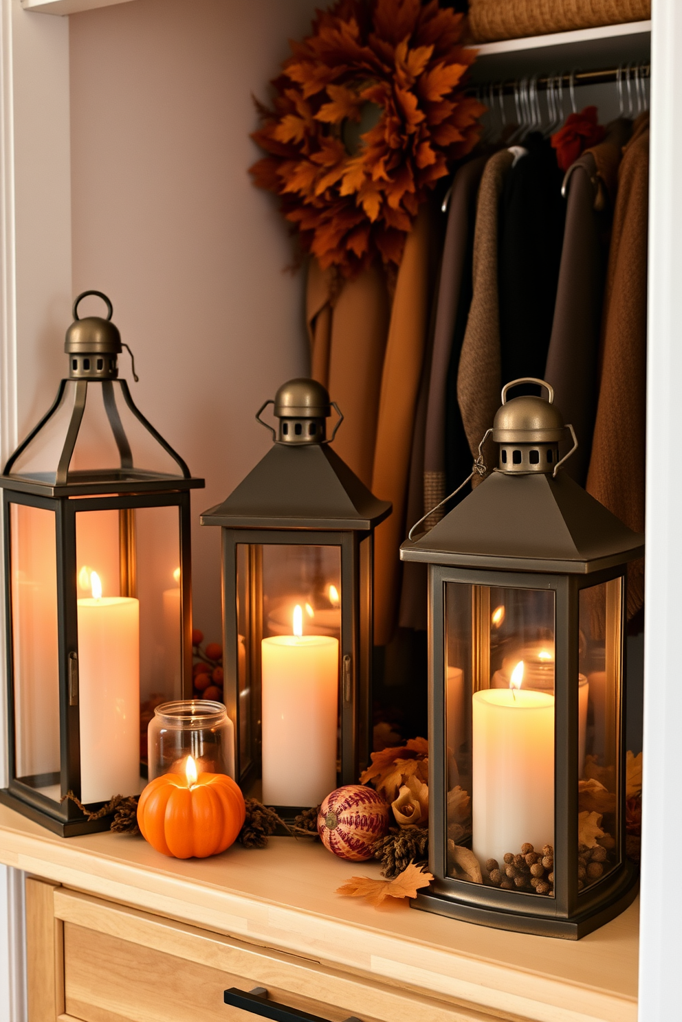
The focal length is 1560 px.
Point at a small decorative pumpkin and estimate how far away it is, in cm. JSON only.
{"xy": [191, 812], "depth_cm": 129.5}
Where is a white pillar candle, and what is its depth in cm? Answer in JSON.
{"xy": [108, 694], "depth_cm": 139.7}
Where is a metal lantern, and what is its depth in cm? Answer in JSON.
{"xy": [528, 691], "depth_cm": 120.4}
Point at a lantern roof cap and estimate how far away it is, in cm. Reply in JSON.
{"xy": [528, 529], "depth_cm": 116.5}
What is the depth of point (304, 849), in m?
1.338
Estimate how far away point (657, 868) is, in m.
1.070
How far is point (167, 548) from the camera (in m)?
1.442
